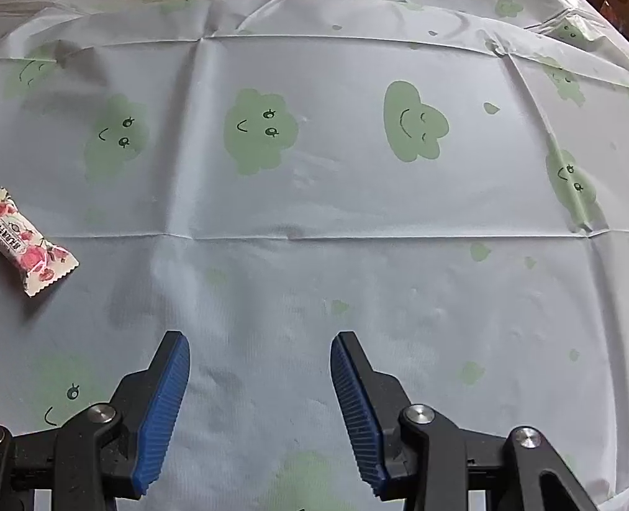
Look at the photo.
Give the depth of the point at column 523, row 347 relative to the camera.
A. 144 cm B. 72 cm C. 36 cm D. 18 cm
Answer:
D. 18 cm
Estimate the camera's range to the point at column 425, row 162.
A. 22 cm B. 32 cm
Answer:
A. 22 cm
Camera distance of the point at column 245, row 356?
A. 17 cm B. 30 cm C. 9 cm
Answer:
A. 17 cm
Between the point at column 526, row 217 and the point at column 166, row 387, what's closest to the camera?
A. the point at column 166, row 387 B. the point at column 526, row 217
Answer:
A. the point at column 166, row 387
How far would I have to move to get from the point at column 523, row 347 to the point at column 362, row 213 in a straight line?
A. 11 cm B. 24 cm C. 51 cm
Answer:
A. 11 cm
